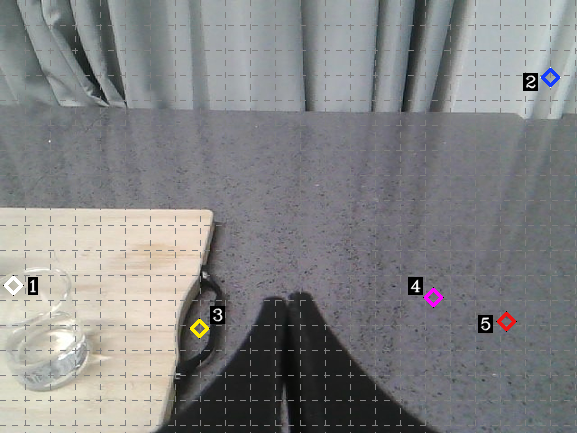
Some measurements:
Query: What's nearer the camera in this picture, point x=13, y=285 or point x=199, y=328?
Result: point x=13, y=285
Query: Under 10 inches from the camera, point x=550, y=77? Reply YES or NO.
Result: NO
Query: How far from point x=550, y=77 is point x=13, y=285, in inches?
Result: 29.1
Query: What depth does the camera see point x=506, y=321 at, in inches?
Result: 13.7
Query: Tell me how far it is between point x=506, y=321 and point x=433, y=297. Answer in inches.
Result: 2.2
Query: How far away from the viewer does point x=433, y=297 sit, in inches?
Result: 14.6
